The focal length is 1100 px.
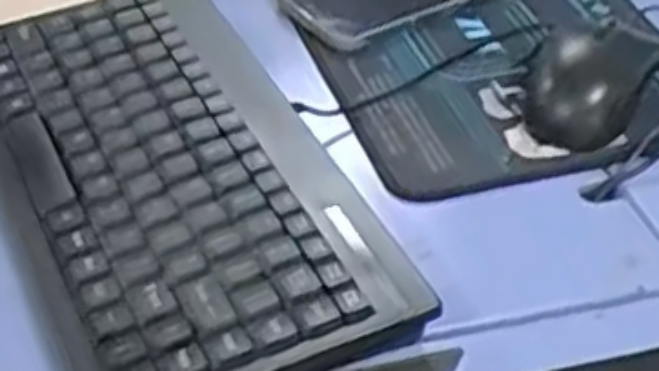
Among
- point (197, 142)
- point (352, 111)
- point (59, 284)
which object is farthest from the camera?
point (352, 111)

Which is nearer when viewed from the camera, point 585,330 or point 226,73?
point 585,330

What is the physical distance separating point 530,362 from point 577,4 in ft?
0.99

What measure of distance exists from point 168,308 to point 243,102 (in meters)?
0.13

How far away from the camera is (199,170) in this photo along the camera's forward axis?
20.13 inches

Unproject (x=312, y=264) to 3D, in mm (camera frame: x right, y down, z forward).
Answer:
(-7, 33, 461)

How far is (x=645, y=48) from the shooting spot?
60.1 cm

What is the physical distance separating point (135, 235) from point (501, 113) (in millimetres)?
220

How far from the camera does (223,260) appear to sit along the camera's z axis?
1.525ft

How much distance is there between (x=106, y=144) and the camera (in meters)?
0.53

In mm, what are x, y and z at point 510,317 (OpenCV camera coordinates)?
(79, 58, 481)

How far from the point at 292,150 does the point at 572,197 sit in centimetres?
14.4

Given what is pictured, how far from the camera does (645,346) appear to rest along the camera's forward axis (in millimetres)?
474

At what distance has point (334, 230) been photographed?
0.49 m

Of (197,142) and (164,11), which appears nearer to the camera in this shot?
(197,142)

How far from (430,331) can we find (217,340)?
95mm

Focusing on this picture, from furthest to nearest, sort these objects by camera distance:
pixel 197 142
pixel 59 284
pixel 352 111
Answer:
1. pixel 352 111
2. pixel 197 142
3. pixel 59 284

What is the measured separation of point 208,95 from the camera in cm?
55.4

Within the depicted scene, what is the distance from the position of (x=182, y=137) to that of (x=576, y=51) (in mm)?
220

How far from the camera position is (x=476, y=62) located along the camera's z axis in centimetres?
63.4

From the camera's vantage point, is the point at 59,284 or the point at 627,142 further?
the point at 627,142

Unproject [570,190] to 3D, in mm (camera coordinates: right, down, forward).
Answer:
(120, 2, 550)

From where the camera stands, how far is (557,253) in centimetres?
51.3
